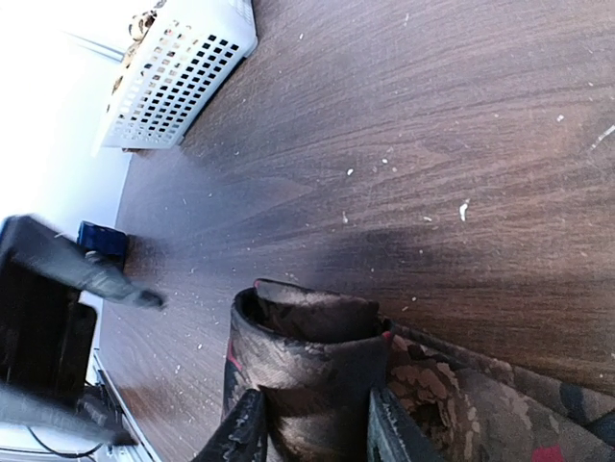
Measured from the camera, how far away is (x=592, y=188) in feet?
0.272

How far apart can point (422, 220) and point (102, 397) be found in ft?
1.934

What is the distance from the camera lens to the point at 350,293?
15.1cm

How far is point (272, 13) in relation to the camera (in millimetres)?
298

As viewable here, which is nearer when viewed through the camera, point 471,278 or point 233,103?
point 471,278

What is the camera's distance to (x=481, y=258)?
11.0 centimetres

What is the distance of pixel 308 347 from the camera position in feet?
0.278

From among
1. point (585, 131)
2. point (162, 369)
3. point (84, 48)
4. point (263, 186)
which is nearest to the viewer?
point (585, 131)

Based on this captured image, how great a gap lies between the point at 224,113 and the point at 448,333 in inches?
11.35

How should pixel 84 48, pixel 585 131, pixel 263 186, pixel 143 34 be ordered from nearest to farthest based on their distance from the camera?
pixel 585 131 < pixel 263 186 < pixel 143 34 < pixel 84 48

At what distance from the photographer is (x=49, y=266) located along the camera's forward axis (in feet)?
0.333

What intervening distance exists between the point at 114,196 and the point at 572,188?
0.808 meters

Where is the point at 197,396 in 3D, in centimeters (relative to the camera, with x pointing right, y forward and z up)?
(-9.3, 23.1, -13.6)

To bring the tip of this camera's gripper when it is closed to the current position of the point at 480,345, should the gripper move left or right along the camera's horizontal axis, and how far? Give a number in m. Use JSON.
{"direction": "right", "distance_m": 0.059}

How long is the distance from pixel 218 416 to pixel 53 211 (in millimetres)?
655

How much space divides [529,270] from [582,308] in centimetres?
2.4

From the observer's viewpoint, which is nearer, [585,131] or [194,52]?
[585,131]

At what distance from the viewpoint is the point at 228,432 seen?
0.066 m

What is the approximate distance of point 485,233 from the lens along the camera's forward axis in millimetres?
111

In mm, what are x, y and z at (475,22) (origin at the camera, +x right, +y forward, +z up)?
(82, 128, 104)

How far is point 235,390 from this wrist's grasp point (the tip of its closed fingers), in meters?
0.029

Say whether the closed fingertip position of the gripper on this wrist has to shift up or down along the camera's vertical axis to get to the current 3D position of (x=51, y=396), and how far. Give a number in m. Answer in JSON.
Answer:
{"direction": "down", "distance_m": 0.027}

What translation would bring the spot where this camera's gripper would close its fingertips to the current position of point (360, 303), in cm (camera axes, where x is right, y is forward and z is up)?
(1.4, 0.9, 3.1)

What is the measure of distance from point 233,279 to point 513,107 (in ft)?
0.656

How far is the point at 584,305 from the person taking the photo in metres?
0.079

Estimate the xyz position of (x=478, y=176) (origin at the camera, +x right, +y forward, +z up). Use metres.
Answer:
(0.066, 0.117, 0.021)
